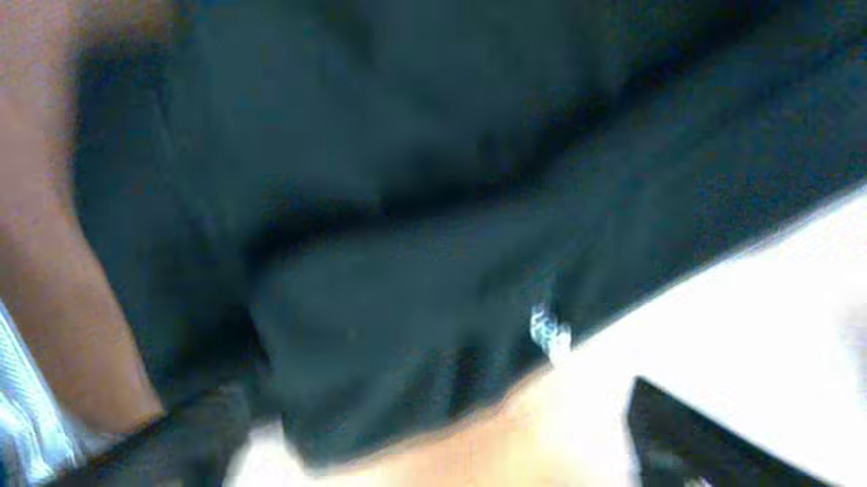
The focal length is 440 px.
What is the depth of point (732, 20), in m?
0.24
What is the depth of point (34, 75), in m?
0.19
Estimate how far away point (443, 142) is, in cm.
22.6
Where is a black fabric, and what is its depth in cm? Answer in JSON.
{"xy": [381, 171], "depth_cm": 22.2}
